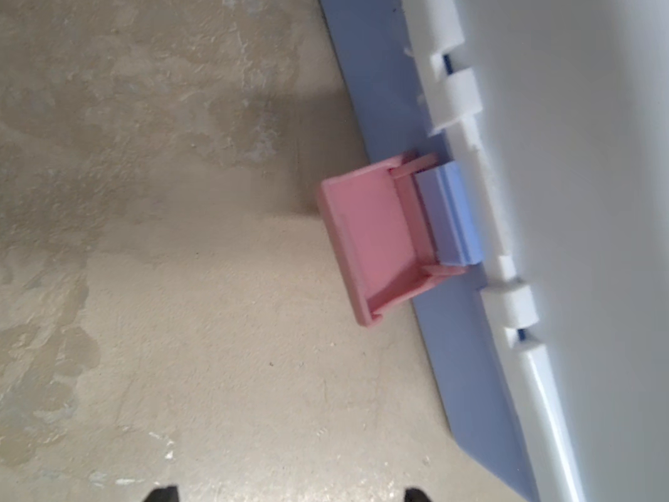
depth of pixel (344, 86)	205 millimetres
camera-to-pixel (458, 306) distance	170 millimetres
less depth (pixel (582, 367) vs pixel (260, 176))	Pixel (582, 367)
pixel (124, 448) depth	168 millimetres
shallower of pixel (618, 294) and pixel (262, 489)	Pixel (618, 294)
distance pixel (618, 294) to pixel (260, 176)	136 millimetres
